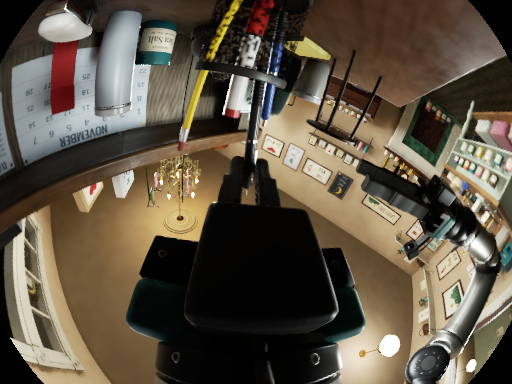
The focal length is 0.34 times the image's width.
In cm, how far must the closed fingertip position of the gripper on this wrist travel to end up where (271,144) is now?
371.1

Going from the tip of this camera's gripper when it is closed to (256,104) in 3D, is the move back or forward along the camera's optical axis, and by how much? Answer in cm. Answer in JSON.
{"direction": "back", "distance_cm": 4.2}

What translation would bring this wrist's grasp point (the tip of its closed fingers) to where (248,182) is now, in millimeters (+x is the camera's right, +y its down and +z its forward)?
(-1, 17, 0)

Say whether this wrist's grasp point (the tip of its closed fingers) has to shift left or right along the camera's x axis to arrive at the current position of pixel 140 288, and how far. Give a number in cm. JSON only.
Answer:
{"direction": "left", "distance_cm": 3.1}

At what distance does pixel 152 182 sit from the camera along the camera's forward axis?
2976 millimetres

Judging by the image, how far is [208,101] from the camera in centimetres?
52.0

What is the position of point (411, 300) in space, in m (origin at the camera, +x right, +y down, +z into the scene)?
(3.239, 2.260, 2.015)

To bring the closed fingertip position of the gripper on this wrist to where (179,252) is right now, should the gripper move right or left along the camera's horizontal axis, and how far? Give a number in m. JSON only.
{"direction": "left", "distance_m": 0.022}

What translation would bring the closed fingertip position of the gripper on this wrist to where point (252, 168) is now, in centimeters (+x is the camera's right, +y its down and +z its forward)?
(0.3, 0.4, -0.7)

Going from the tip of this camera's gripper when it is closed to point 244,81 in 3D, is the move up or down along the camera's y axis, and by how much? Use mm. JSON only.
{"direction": "up", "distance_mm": 78}

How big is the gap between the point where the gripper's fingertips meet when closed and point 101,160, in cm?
29.4

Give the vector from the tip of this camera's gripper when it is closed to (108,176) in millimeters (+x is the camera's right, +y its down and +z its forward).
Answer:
(-278, -4, 80)

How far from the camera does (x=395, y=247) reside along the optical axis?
2747 millimetres

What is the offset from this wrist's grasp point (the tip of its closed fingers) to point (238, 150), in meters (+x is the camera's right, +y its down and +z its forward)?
(-0.442, -1.038, 4.155)

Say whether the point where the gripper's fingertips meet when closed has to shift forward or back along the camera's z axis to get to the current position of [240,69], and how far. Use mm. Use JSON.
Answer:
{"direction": "back", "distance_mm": 72}

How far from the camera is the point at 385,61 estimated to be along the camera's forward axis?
0.130 meters

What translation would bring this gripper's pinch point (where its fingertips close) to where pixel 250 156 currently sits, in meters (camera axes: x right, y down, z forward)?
(0.001, -0.005, -0.016)

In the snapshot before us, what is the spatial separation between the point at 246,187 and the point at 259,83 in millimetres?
97
